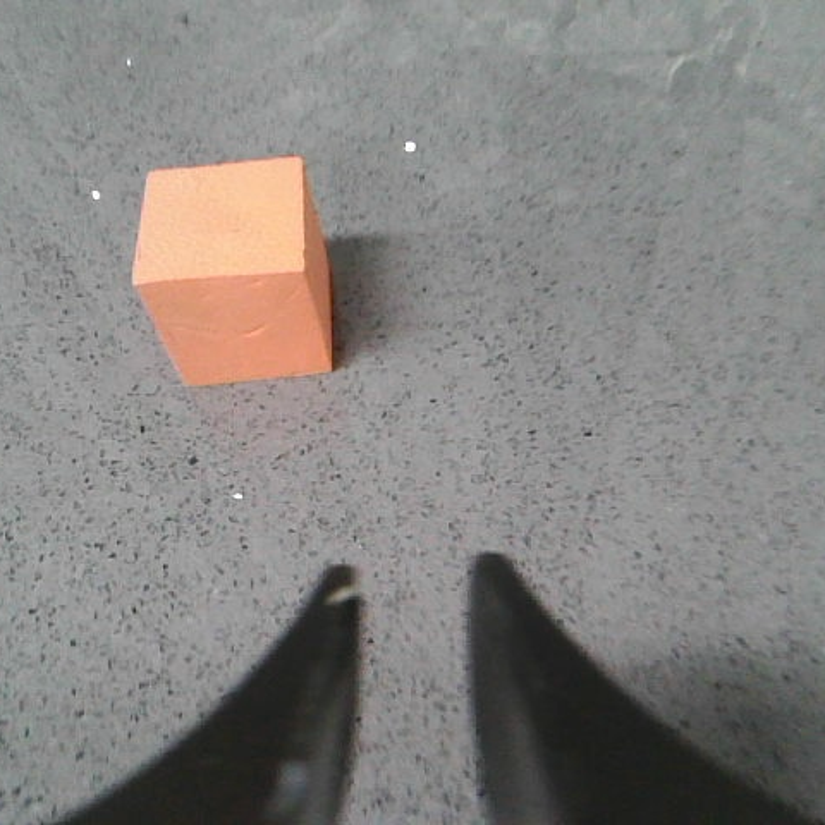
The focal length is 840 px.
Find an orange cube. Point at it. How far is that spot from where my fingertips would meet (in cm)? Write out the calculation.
Where the fingertips would meet: pixel (432, 624), depth ≈ 11.7 cm
Orange cube: pixel (231, 265), depth ≈ 29.3 cm
Forward = object depth − fingertip depth = 29.3 − 11.7 = 17.6 cm
Right of the fingertips ≈ -6.5 cm
Down from the fingertips ≈ -7.6 cm
Straight-line distance = √(forward² + right² + down²) = √(17.6² + (-6.5)² + (-7.6)²) = 20.2 cm
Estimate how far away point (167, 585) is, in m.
0.293
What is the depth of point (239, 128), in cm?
43.5
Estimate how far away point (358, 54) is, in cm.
46.4
